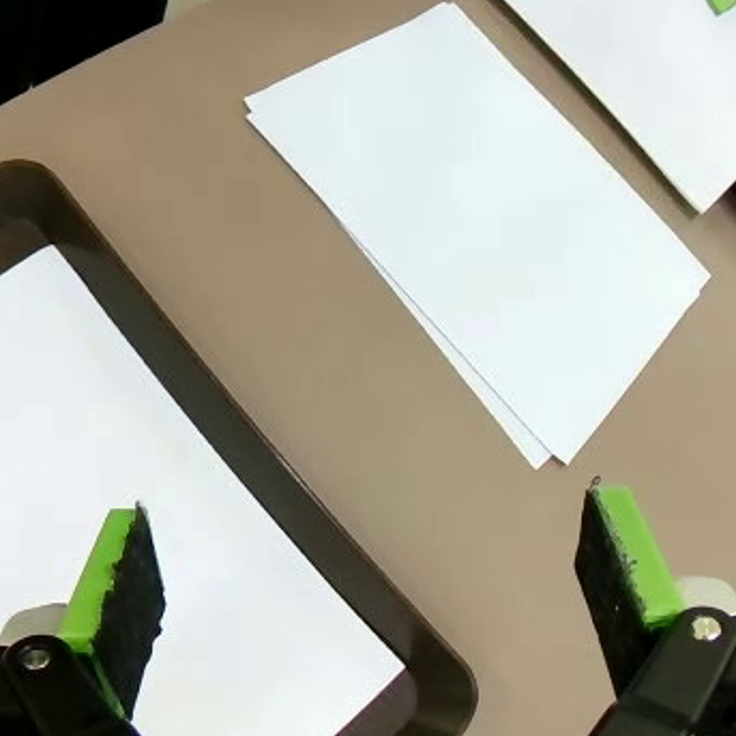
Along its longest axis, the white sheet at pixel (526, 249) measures 11.8 in.
